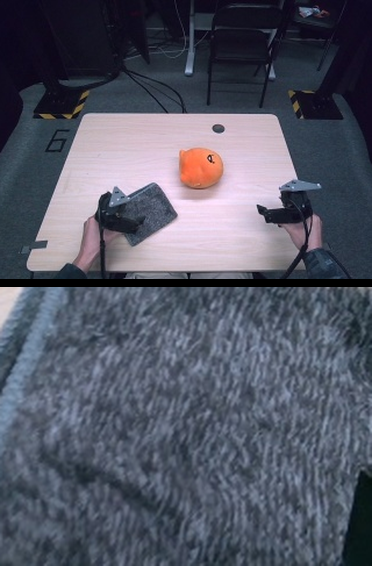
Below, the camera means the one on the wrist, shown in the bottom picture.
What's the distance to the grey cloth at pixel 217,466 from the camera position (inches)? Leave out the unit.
5.6
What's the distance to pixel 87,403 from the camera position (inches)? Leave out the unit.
5.6
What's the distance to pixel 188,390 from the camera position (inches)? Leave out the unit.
6.0
